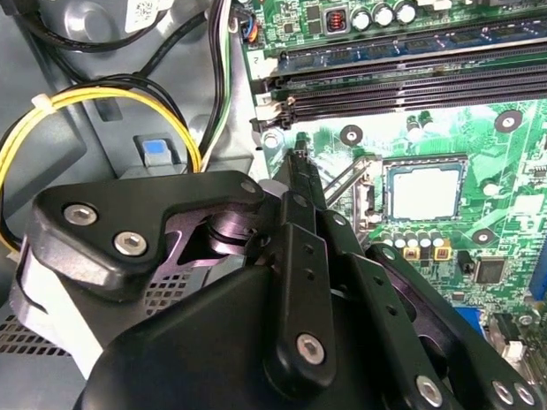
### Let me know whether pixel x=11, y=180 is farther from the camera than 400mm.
no

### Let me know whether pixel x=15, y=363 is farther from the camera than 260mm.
no

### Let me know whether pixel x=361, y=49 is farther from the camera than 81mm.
yes

